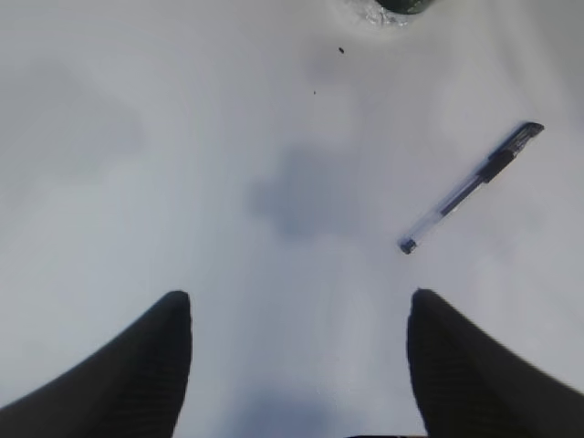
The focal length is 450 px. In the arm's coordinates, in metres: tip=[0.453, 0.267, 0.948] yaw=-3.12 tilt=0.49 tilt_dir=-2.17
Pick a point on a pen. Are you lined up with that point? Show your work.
Pen: pixel (530, 130)
Going straight down, the gripper lands at: (216, 259)
Gap right in the picture ≈ 0.238 m
Gap up in the picture ≈ 0.096 m
Picture right, in the arm's axes = (cos(yaw), sin(yaw)) = (cos(-3.12), sin(-3.12)) = (-1.000, -0.022)
Picture up, in the arm's axes = (-sin(yaw), cos(yaw)) = (0.022, -1.000)
Move = gap right * picture right + gap up * picture up = 0.238 * (-1.000, -0.022) + 0.096 * (0.022, -1.000) = (-0.236, -0.101) m
Target = tip + move = (0.453, 0.267) + (-0.236, -0.101) = (0.217, 0.166) m
Distance to move = sqrt((-0.236)^2 + (-0.101)^2) = 0.257 m
Lined up (within 0.02 m)? 0.257 >= 0.02, so no
